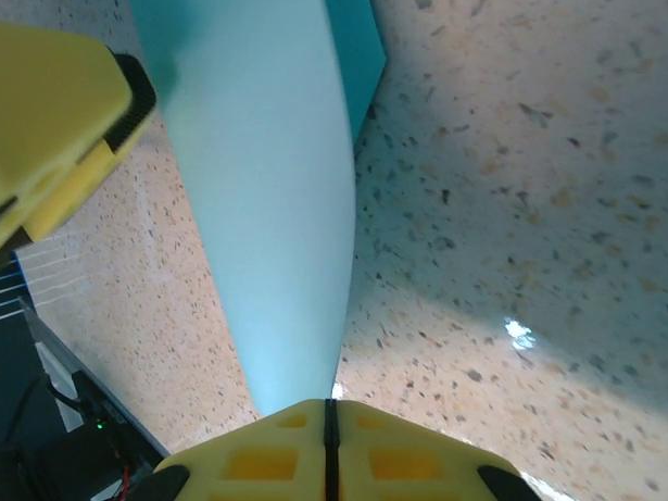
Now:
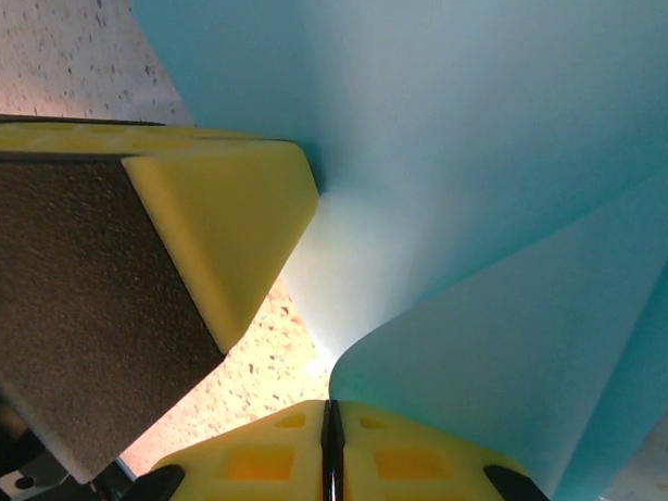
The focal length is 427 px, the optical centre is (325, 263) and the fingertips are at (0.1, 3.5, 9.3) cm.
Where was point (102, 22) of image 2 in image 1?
[119, 17]
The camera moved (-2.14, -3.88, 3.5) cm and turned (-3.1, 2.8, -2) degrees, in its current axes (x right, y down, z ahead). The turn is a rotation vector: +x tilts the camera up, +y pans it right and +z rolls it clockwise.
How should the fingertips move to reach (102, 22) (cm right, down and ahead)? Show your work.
In image 1: (119, 17)
Lens distortion: small
Without the rotation = (119, 17) rotated by (3.1, -2.8, 2) degrees = (95, -30)
Shift in y = -30 - 22 = -52 px
Pixels from centre = -30 - 263 = -293 px
Depth = (focal length * move down - pixels from centre * move ahead) / shift = (427 * (-3.88) - (-293) * 3.5) / (-52) = (-1656.76 - (-1025.5)) / (-52) = -631.26 / (-52) = 12.1 cm
Right of the camera = (x - centre x) * depth / focal length = (102 - 325) * 12.1 / 427 = -6.3 cm
Down from the camera = (y - centre y) * depth / focal length = (22 - 263) * 12.1 / 427 = -6.8 cm
Offset = (right, down, depth) - fingertips = (-6.3, -6.8, 12.1) - (0.1, 3.5, 9.3) = (-6.4, -10.3, 2.8) cm
Would closing now pinch that exact spot? no
